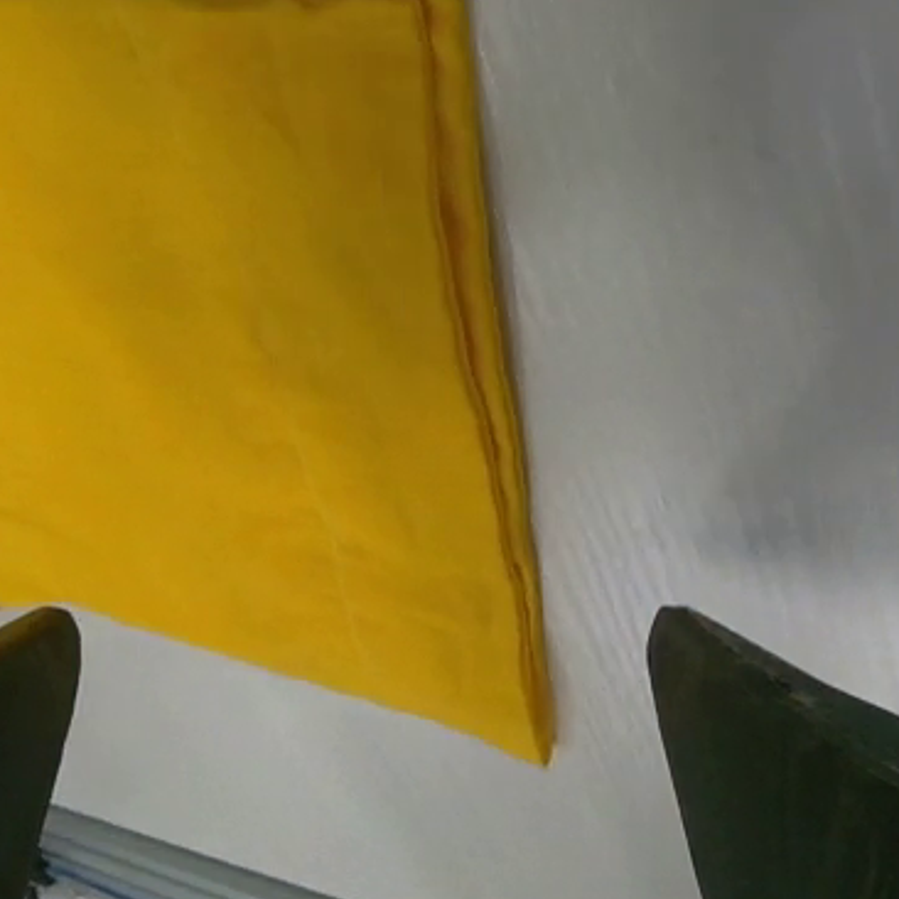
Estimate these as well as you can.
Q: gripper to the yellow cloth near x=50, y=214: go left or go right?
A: left
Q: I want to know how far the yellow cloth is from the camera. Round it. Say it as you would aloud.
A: seventeen centimetres
